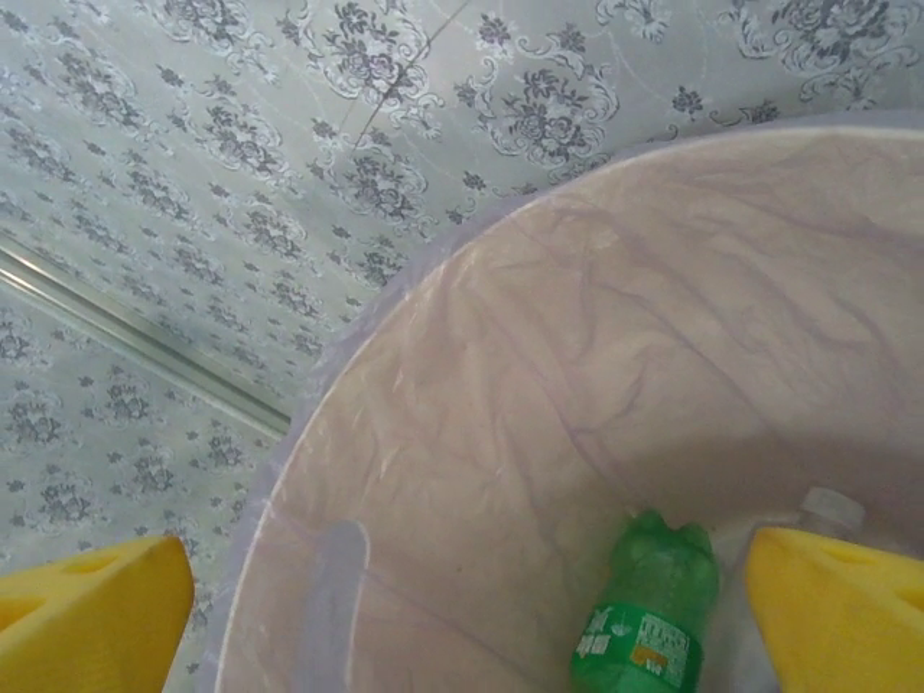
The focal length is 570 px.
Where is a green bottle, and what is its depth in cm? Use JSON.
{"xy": [650, 607], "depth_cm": 30.0}
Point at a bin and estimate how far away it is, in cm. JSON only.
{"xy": [578, 361], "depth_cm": 27.1}
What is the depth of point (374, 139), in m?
0.303
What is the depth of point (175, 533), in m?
0.645
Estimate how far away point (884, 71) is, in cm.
20.6
